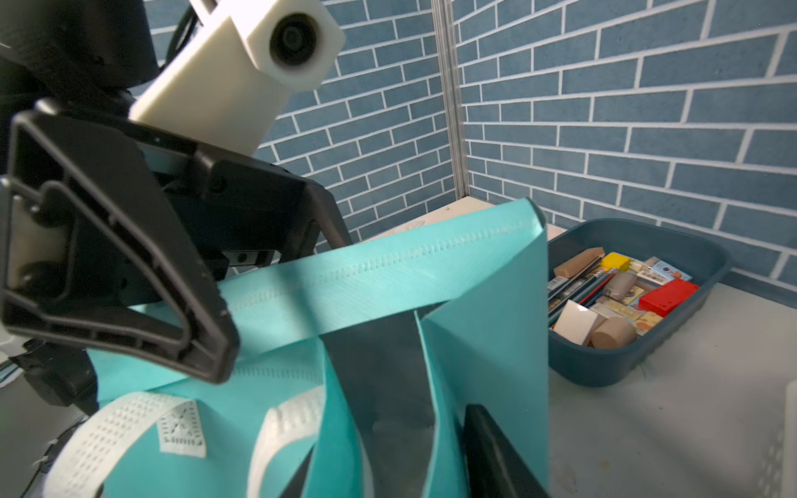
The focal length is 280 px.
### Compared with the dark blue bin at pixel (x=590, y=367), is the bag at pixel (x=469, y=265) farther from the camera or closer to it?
closer

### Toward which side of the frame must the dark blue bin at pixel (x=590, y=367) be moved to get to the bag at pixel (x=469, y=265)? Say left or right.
left

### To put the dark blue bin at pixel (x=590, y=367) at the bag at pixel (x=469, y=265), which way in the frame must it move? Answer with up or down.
up

